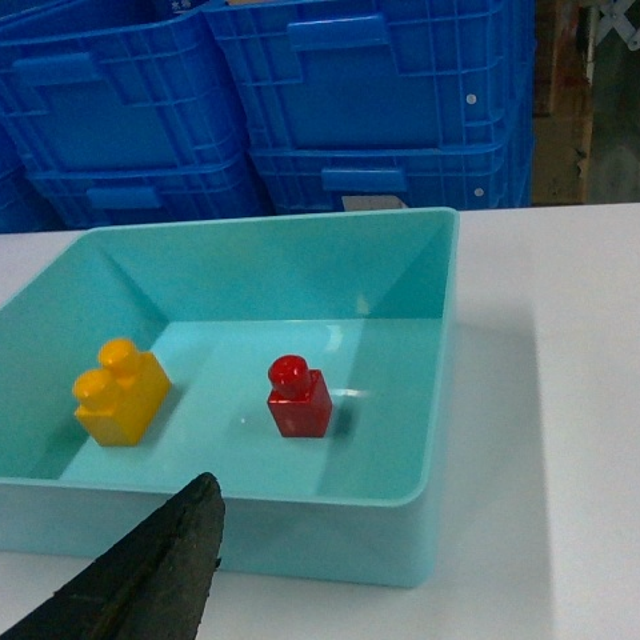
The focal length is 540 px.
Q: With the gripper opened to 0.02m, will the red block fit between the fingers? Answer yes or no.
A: No
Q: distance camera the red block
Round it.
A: 0.35m
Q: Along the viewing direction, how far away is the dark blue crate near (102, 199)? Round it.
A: 0.72m
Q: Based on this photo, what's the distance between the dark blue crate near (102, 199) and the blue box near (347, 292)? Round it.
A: 0.48m
